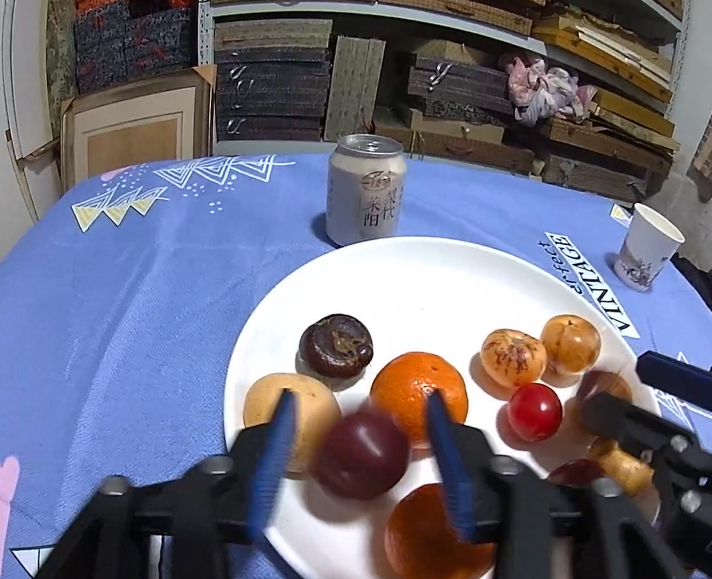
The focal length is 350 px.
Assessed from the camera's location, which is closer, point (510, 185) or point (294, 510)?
point (294, 510)

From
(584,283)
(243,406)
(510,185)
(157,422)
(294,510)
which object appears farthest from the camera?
(510,185)

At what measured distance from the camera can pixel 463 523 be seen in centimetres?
6.1

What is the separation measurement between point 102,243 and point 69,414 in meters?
0.198

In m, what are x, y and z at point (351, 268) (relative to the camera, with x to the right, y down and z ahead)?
(-0.003, -0.014, 0.239)

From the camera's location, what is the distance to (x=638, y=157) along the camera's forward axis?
102.9 centimetres

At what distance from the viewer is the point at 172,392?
181 millimetres

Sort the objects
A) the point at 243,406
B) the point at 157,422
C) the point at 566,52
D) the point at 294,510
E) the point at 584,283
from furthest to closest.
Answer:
the point at 566,52 → the point at 584,283 → the point at 157,422 → the point at 243,406 → the point at 294,510

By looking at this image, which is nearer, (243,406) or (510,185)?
(243,406)

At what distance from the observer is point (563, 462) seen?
158 millimetres

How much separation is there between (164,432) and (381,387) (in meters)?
0.122

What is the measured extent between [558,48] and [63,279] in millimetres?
1487

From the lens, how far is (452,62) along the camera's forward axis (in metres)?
0.997

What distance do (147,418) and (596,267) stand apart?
43.9 centimetres

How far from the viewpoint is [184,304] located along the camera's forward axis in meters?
0.236

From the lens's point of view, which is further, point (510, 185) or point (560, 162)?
point (560, 162)

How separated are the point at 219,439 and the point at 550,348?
0.202 meters

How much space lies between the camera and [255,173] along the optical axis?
0.402 m

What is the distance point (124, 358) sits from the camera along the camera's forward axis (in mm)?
193

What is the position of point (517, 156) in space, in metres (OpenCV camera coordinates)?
(0.617, -0.518, 1.186)

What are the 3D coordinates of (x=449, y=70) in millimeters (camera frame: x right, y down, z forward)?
(315, -757, 1014)

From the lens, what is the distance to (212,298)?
0.798ft

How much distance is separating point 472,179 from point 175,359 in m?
0.429
